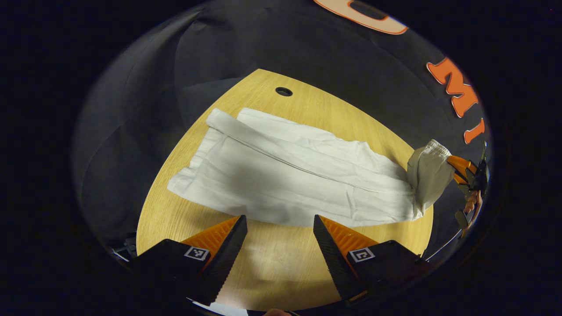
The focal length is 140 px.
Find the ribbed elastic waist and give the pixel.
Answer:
(435, 147)

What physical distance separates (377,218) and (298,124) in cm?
26.7

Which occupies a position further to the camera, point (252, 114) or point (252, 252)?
point (252, 114)

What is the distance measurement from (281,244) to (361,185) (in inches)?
7.34

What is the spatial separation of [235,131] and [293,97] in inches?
8.28

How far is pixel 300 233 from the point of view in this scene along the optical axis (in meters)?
0.17

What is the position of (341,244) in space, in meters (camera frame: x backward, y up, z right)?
(-0.080, -0.072, 0.046)

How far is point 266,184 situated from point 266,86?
29.4cm

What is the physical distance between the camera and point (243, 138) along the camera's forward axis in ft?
0.67

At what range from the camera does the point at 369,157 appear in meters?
0.28

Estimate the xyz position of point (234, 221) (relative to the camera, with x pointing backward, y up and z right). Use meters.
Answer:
(-0.122, -0.070, -0.046)

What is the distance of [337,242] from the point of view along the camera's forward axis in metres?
0.08

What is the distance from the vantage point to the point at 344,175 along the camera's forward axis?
23.2 centimetres

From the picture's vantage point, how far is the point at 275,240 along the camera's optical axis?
0.15m

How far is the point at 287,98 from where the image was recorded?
0.32 m

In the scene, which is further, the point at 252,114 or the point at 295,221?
the point at 252,114

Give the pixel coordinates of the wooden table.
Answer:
(281, 267)

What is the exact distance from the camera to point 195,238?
7.8 centimetres
